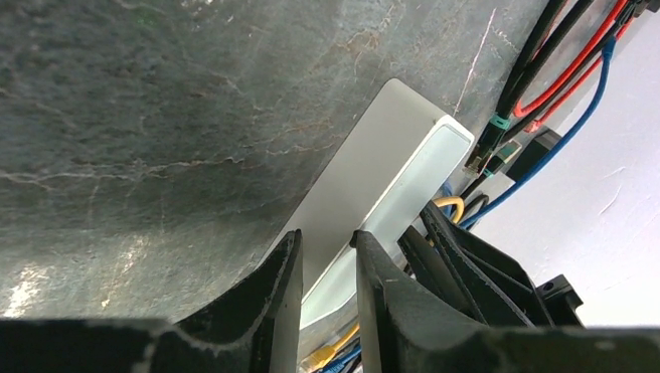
Along the viewing direction, how far away is point <515, 53>? Roughly is fine. -> I'd estimate 24 cm.
distance from camera to the point at <394, 156>? Roughly is fine. -> It's 14 cm away.
Depth reading at point <572, 298>? Roughly is fine. -> Roughly 23 cm.
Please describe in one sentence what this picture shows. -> A pale, flat rectangular object with rounded corners is positioned at the dark jaws of a gripper above a grey, cracked-looking surface, with several coloured cables lying nearby.
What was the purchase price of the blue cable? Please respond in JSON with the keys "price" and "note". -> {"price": null, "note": "The purchase price of the cable cannot be determined from the photograph."}
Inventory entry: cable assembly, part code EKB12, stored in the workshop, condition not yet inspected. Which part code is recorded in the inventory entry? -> EKB12
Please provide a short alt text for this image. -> Gripper at a pale rectangular object near coloured cables
Distance of point <295, 7> relative to the point at <394, 156>? Roughly is fine. -> Roughly 7 cm.
